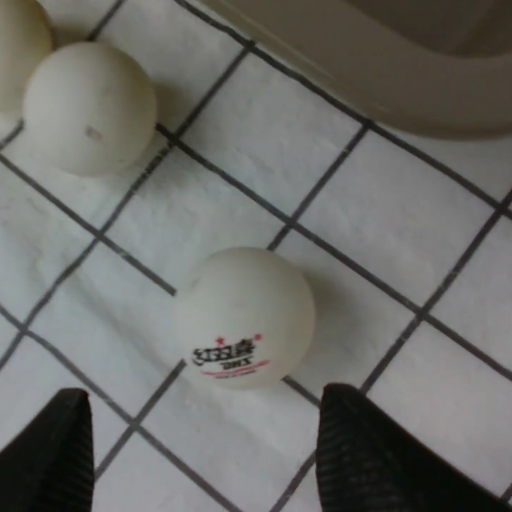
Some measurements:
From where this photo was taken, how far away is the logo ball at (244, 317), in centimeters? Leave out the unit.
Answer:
16.5
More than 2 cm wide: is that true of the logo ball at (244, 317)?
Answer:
Yes.
